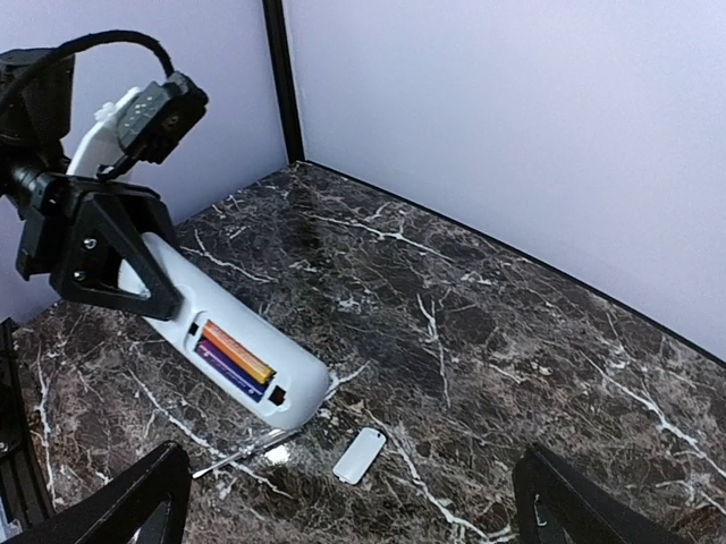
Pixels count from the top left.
Input: Would the NumPy slice img[:, :img.shape[1] // 2] include the orange battery near (216, 334)?
Output: yes
Input: Which side of the orange battery near (216, 334) would you tap to send it away from the middle of the picture, right or left?
Output: right
